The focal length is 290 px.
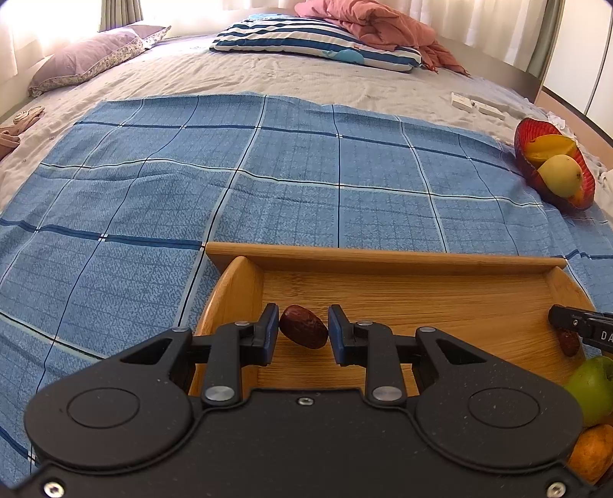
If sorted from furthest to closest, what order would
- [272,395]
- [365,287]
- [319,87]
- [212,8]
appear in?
1. [212,8]
2. [319,87]
3. [365,287]
4. [272,395]

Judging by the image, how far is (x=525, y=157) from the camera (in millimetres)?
381

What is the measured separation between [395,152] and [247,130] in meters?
0.20

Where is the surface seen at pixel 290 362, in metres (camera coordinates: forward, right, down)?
(0.161, -0.009, 0.072)

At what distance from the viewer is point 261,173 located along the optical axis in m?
0.29

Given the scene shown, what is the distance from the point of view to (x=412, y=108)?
0.51 m

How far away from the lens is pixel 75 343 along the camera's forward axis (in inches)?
5.72

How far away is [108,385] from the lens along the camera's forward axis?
53mm

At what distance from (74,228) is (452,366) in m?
0.30

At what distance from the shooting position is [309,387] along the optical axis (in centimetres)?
15.1

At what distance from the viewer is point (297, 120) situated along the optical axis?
0.37 meters

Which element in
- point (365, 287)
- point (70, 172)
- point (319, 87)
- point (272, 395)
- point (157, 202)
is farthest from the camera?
point (319, 87)

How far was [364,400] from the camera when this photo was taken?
58mm

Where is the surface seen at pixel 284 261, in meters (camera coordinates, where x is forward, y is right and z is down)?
(0.197, -0.014, 0.014)

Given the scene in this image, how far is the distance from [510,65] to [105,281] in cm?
187.4

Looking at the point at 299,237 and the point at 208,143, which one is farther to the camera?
the point at 208,143

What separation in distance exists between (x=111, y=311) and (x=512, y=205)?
45.5cm

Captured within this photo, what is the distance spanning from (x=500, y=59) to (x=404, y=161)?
148.4 centimetres

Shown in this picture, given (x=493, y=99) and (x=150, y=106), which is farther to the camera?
(x=493, y=99)

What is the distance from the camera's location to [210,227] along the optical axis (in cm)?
22.2

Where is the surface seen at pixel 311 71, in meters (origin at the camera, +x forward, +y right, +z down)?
(0.608, 0.014, -0.413)

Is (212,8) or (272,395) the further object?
(212,8)
